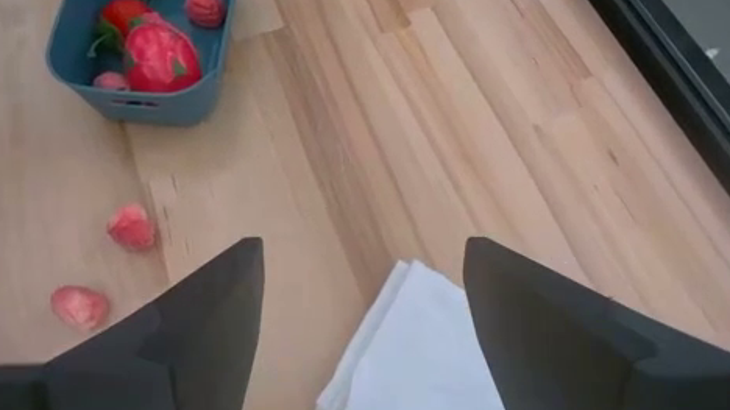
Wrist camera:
Q1. Turn the picture a quarter turn clockwise: would the fruit @ (205, 2) be above or below the red strawberry @ (80, 304)?
A) below
B) above
A1. A

Q2. If a divider were set up midway between the fruit @ (205, 2) and the red strawberry @ (80, 304), which compartment would the red strawberry @ (80, 304) end up in, from the camera's view: left or right?
A) left
B) right
A2. A

